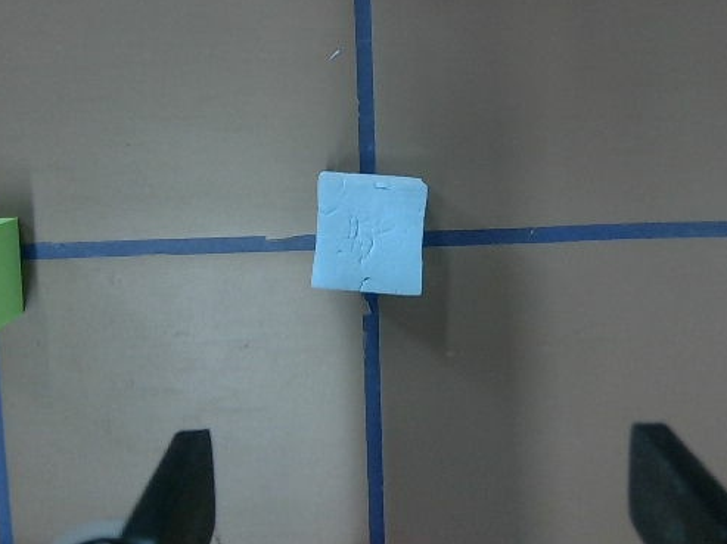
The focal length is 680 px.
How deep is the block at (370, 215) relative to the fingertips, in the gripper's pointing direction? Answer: 20.5 cm
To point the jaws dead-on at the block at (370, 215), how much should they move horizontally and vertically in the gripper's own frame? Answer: left: 1.0 cm, up: 2.4 cm
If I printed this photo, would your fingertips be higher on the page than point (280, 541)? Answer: yes
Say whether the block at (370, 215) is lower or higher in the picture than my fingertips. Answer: higher
